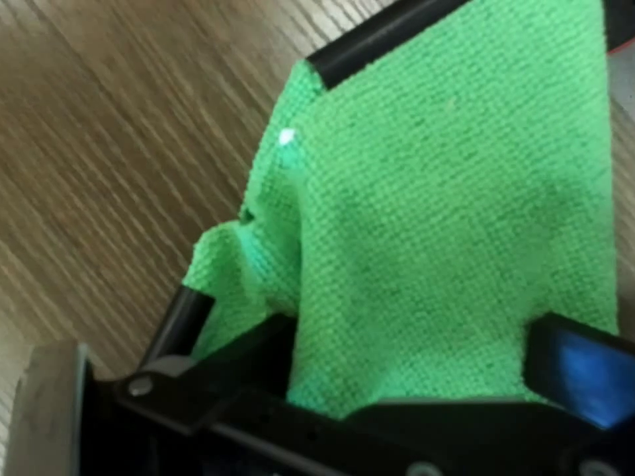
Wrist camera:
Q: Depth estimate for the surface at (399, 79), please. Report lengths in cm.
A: Around 12.7 centimeters
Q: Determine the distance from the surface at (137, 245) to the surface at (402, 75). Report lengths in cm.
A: Around 9.7 centimeters
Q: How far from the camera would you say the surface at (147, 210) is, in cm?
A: Around 15.8 centimeters
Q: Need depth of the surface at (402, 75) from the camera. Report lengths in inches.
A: Around 5.0 inches
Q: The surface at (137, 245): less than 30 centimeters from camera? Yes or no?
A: Yes
